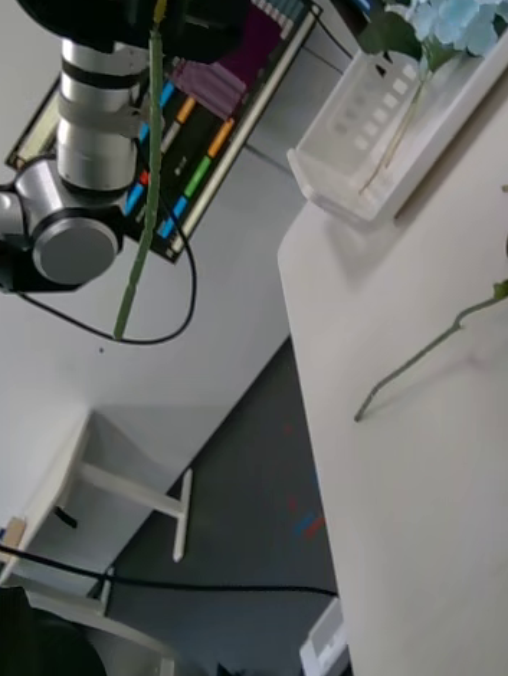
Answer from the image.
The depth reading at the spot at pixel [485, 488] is three hundred eighty-six millimetres.
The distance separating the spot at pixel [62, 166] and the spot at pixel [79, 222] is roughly fifty-one millimetres.
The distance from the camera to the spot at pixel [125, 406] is three thousand one hundred thirty-seven millimetres.
